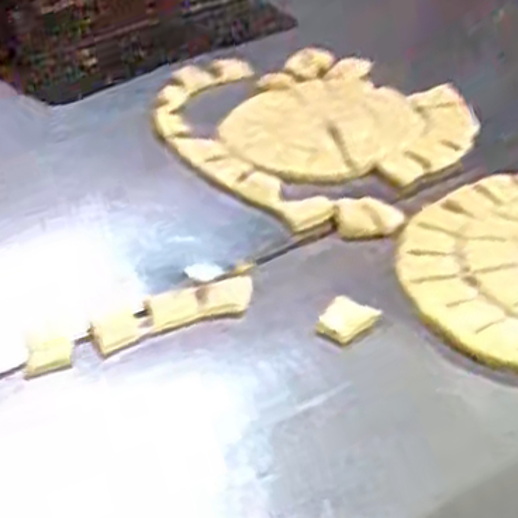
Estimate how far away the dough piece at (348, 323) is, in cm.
79.5
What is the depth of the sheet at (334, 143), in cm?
105.6
